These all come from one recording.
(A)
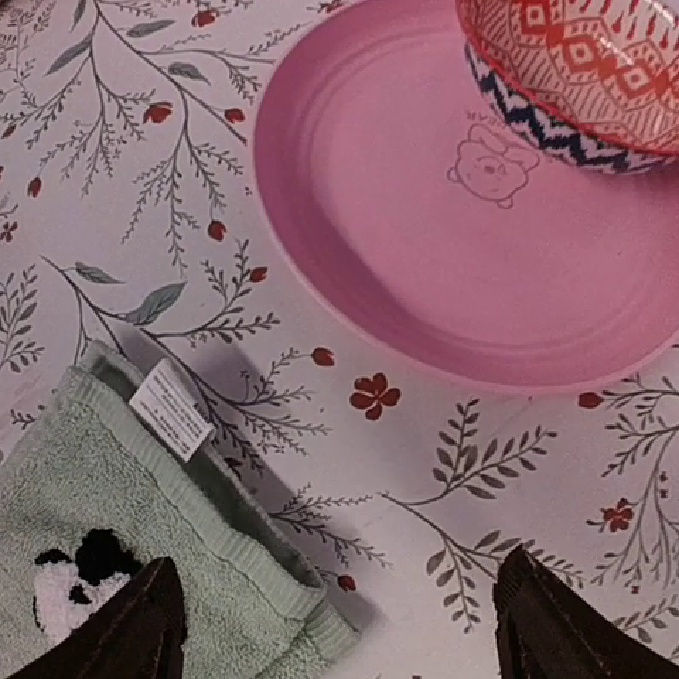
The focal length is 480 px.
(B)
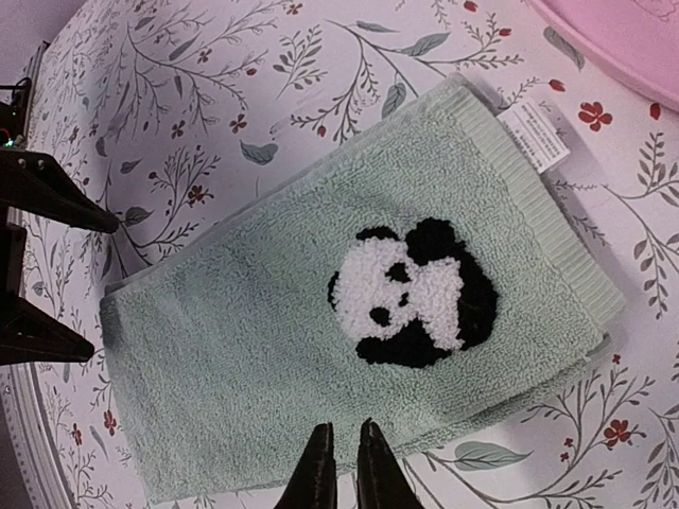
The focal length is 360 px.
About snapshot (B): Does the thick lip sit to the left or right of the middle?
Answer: Right.
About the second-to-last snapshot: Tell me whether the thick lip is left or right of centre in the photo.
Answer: Right.
